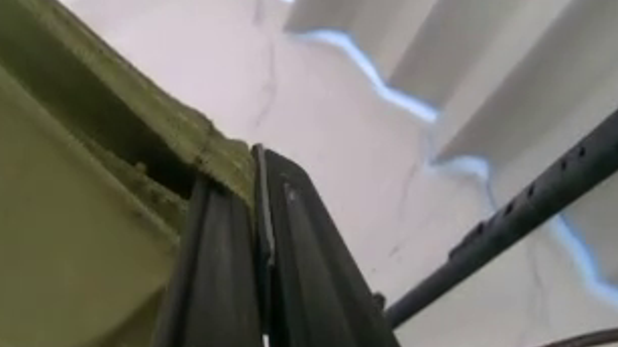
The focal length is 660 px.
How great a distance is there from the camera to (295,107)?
1.37 metres

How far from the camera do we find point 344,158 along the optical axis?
1.34m

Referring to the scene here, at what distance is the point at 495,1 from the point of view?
1.25 m

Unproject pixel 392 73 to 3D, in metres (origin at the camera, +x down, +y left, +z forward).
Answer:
(-0.211, -0.170, 1.444)

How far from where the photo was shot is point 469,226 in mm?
1355

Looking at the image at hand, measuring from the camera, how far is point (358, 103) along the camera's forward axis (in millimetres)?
1441

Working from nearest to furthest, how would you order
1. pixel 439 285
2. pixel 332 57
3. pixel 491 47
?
pixel 439 285 < pixel 491 47 < pixel 332 57

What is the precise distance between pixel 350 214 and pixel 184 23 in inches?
21.50

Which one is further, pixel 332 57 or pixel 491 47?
pixel 332 57

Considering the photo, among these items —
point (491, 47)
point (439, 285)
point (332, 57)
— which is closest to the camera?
point (439, 285)

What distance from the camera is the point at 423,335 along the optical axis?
118.5 cm

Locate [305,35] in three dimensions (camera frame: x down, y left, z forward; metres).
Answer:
(-0.309, 0.012, 1.494)

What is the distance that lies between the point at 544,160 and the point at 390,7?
42.3cm

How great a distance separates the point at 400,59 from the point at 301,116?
237 mm

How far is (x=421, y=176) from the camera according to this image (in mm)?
1388

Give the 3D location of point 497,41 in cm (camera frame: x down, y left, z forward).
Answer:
(-24.1, -33.6, 127.4)

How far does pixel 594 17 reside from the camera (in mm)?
1109

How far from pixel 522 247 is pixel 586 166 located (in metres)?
0.86

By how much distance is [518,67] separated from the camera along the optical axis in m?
1.20

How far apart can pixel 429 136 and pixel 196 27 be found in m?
0.55

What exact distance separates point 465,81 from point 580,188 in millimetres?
828
